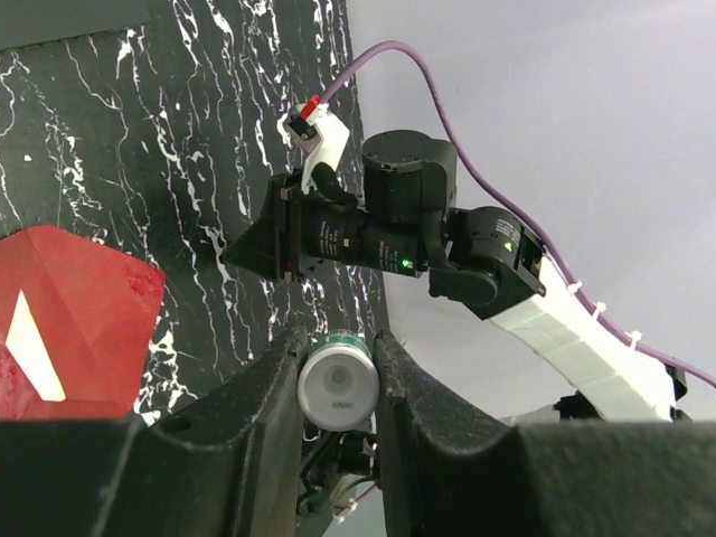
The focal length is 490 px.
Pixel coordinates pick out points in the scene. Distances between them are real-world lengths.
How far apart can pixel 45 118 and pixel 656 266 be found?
78.0cm

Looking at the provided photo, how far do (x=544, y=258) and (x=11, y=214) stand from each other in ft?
1.302

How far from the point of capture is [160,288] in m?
0.410

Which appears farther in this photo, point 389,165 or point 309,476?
point 309,476

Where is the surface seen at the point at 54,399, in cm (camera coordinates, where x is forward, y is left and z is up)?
(33.0, 21.3, -9.2)

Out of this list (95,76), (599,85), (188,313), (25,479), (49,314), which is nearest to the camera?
(25,479)

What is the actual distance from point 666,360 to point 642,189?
0.340 meters

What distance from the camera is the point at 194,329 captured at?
461 mm

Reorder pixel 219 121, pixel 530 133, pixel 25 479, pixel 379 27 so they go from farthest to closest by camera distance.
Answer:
pixel 379 27, pixel 530 133, pixel 219 121, pixel 25 479

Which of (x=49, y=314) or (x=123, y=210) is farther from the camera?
(x=123, y=210)

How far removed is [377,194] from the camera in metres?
0.375

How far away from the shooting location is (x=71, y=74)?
35.1 cm

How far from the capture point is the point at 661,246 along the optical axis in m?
0.716

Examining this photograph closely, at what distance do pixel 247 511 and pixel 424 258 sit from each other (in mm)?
349

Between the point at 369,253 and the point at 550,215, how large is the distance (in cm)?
46.3

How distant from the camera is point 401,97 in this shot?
2.658 ft

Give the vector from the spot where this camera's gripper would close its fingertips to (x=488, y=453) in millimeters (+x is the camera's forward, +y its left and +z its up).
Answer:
(-107, -17, 3)

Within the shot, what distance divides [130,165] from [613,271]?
690mm

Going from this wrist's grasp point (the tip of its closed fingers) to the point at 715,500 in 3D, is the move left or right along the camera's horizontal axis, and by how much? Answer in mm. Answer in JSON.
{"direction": "right", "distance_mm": 29}

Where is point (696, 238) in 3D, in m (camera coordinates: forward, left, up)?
(0.692, -0.481, 0.042)

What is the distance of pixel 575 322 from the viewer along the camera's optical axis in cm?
39.8

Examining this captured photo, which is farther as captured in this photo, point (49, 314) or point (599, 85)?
point (599, 85)

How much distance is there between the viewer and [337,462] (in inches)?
27.21

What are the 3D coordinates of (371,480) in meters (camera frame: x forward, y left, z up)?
(0.802, -0.023, -0.354)

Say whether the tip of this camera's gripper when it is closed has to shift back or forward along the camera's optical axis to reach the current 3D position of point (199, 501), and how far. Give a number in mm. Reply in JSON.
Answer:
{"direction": "back", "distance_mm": 99}

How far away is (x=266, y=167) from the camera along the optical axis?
0.568 meters

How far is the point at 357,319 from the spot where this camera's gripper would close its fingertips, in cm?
63.7
